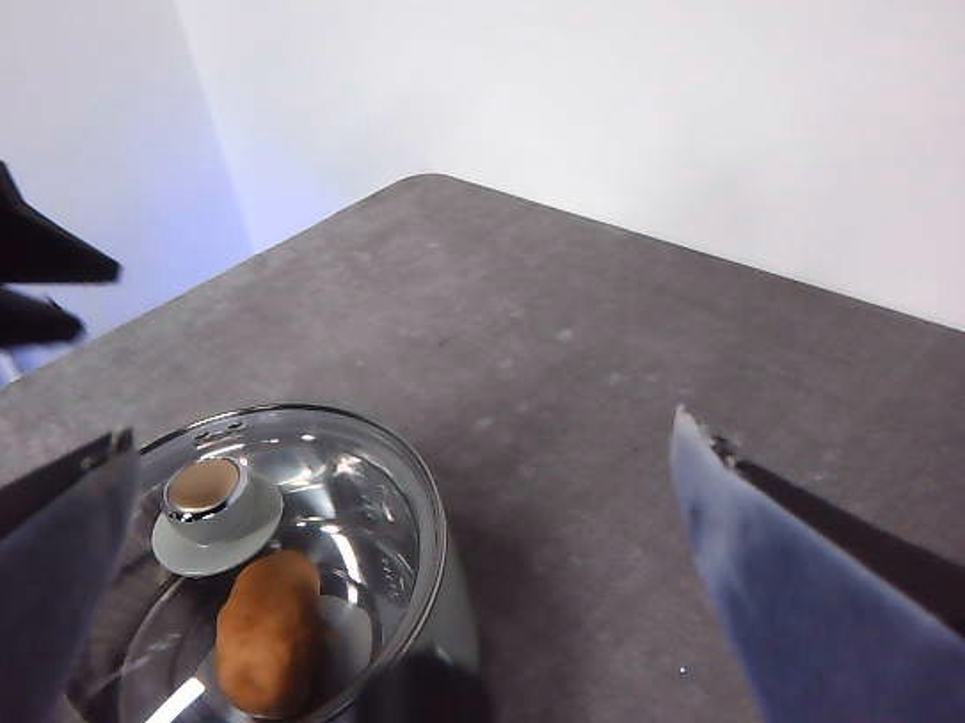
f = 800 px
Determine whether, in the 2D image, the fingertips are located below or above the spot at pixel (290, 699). above
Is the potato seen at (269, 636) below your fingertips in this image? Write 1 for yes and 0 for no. 1
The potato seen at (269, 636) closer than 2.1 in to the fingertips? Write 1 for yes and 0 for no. 0
